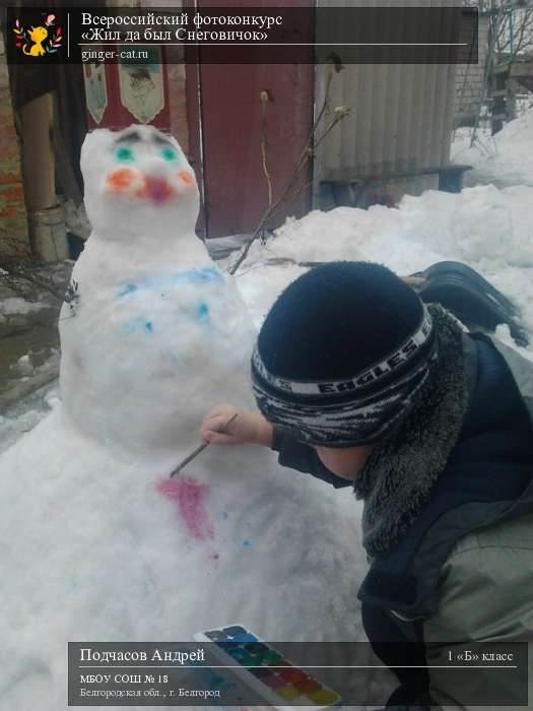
The depth of the paintbrush seen at 199,449 is 4.8 ft.
The width of the knit hat seen at 343,354 is 0.6 ft.
The estimated depth of the fur collar seen at 414,446 from the camera is 4.0 ft.
